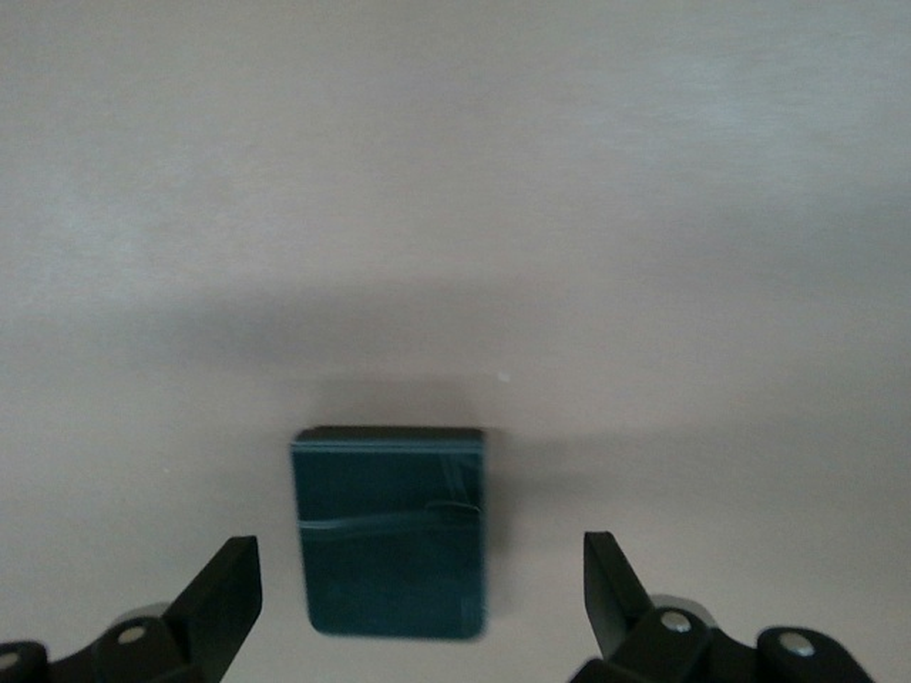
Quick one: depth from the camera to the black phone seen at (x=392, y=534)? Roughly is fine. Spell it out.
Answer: twenty centimetres
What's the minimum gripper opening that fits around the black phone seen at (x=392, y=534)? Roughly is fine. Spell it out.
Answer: seven centimetres
